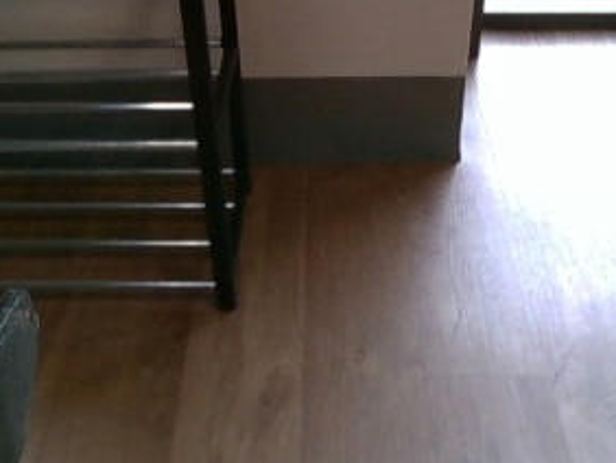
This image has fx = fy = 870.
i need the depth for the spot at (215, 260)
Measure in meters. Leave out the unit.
0.785
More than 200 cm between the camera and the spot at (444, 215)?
no
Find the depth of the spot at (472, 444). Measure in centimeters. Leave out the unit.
70.9
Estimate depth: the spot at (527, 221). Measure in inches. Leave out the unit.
36.1
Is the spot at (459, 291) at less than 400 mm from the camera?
no
